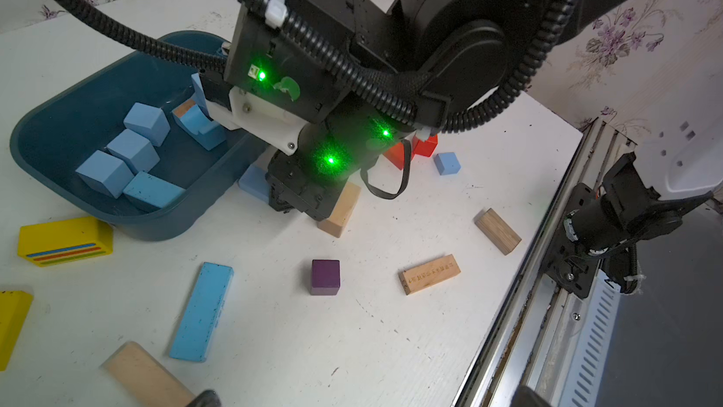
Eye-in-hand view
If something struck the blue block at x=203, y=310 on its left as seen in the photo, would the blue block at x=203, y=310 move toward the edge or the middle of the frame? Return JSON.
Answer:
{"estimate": "the middle"}
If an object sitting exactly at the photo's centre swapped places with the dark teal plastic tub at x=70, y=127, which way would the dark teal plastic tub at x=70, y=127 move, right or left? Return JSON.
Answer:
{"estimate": "right"}
